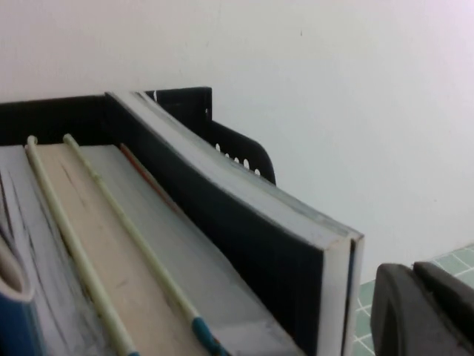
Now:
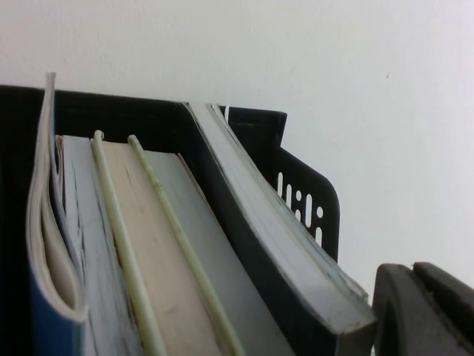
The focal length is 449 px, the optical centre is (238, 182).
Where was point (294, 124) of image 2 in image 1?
[221, 96]
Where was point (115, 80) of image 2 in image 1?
[32, 84]
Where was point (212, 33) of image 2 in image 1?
[120, 22]
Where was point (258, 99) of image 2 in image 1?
[181, 78]
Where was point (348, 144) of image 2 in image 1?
[276, 106]
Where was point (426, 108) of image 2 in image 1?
[343, 60]
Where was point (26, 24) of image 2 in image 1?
out of view
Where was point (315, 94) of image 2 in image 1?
[235, 64]
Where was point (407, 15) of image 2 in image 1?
out of view
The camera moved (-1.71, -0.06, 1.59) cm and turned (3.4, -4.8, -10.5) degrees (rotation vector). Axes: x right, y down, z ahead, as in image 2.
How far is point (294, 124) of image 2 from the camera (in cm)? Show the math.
In image 1: (221, 96)
Lens distortion: small
With the camera's turn undone = (221, 96) rotated by (-3.4, 4.8, 10.5) degrees = (272, 125)
Shift in x = 272 - 294 = -22 px
Pixels from centre = 272 - 238 = 34 px
Depth = (focal length · move right - pixels from centre · move ahead) / shift = (449 · (-1.71) - 34 · 1.59) / (-22) = (-767.79 - 54.06) / (-22) = -821.85 / (-22) = 37.4 cm
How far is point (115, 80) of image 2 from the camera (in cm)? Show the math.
In image 1: (32, 84)
Lens distortion: small
With the camera's turn undone = (32, 84) rotated by (-3.4, 4.8, 10.5) degrees = (96, 83)
Shift in x = 96 - 115 = -19 px
Pixels from centre = 96 - 238 = -142 px
Depth = (focal length · move right - pixels from centre · move ahead) / shift = (449 · (-1.71) - (-142) · 1.59) / (-19) = (-767.79 - (-225.78)) / (-19) = -542.01 / (-19) = 28.5 cm
